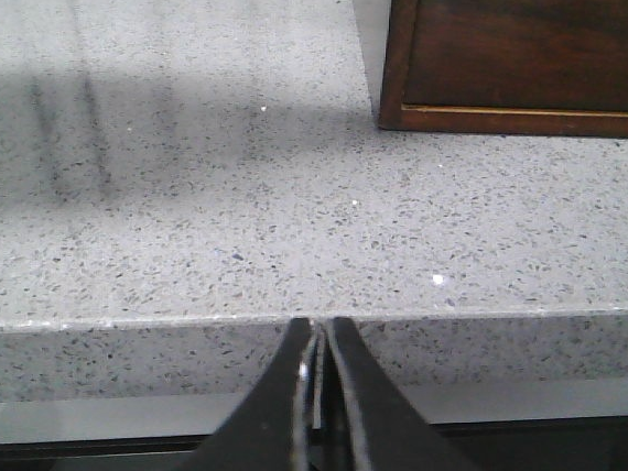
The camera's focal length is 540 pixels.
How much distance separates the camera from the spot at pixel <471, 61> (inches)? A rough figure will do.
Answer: 10 inches.
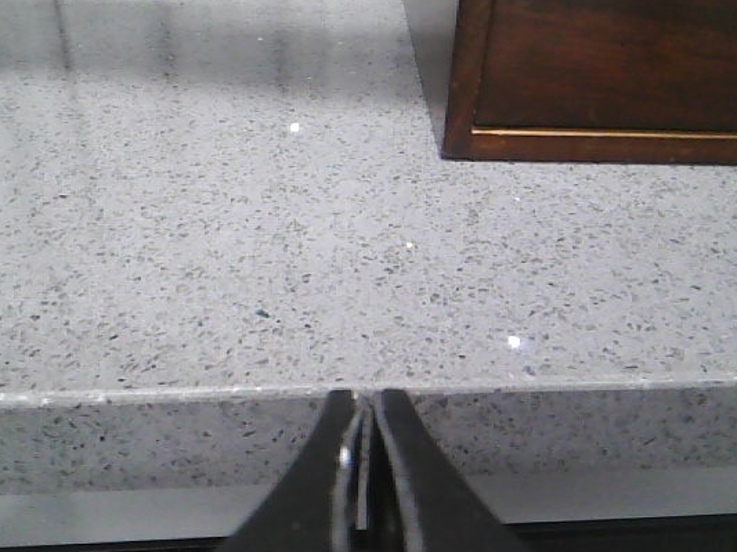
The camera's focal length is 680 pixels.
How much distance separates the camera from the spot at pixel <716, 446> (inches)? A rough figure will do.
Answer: 8 inches.
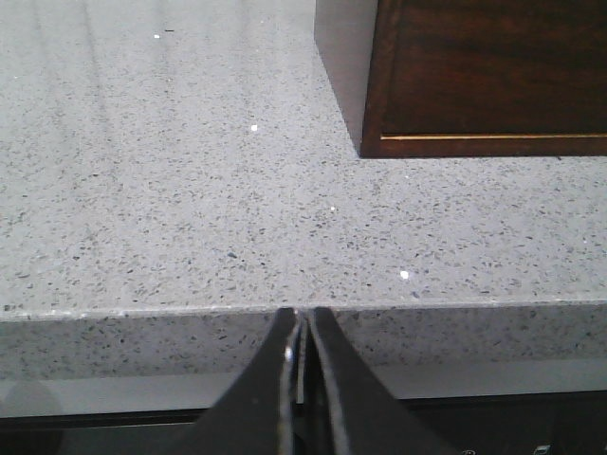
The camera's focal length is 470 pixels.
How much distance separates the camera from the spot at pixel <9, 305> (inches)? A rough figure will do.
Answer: 7 inches.
